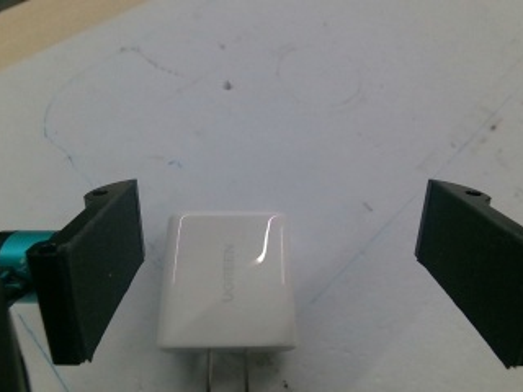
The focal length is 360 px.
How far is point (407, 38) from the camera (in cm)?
23.0
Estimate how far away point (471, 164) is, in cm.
18.7
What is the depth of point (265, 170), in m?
0.179
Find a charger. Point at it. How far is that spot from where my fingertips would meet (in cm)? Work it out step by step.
Where the fingertips would meet: pixel (278, 219), depth ≈ 11.4 cm
Charger: pixel (227, 298), depth ≈ 12.3 cm
Forward = object depth - fingertip depth = 12.3 - 11.4 = 0.9 cm
Right of the fingertips ≈ -1.7 cm
Down from the fingertips ≈ 2.8 cm
Distance = sqrt(forward^2 + right^2 + down^2) = sqrt(0.9^2 + (-1.7)^2 + 2.8^2) = 3.4 cm
